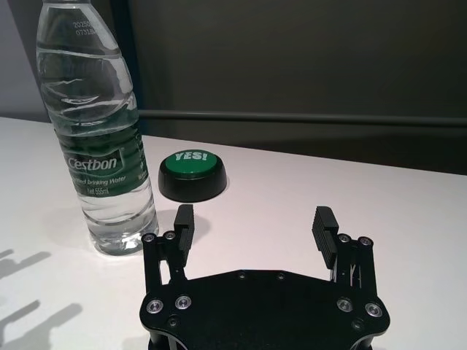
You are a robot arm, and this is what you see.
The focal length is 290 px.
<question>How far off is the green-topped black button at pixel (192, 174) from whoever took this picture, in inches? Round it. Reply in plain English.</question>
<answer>The camera is separated from the green-topped black button at pixel (192, 174) by 13 inches.</answer>
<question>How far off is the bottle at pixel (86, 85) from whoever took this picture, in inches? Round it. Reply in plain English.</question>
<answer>The camera is separated from the bottle at pixel (86, 85) by 7 inches.</answer>
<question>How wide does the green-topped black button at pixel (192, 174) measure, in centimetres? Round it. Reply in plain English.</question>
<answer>In reality, the green-topped black button at pixel (192, 174) is 8 centimetres wide.</answer>
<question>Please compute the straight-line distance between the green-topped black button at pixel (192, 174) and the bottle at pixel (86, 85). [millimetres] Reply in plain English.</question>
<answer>The straight-line distance between the green-topped black button at pixel (192, 174) and the bottle at pixel (86, 85) is 167 millimetres.</answer>
